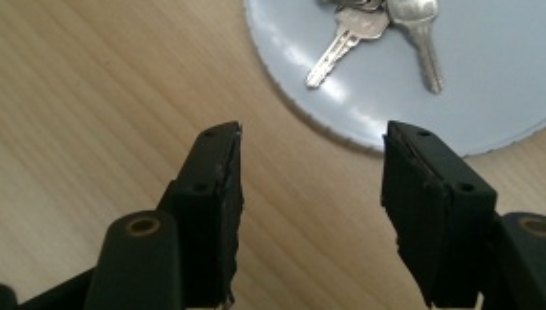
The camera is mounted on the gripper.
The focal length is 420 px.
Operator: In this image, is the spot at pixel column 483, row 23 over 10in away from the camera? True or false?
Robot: false
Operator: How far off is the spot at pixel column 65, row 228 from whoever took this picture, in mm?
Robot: 207
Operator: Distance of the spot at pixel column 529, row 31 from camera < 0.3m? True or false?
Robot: true
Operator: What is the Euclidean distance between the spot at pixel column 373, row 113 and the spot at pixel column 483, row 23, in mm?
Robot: 65
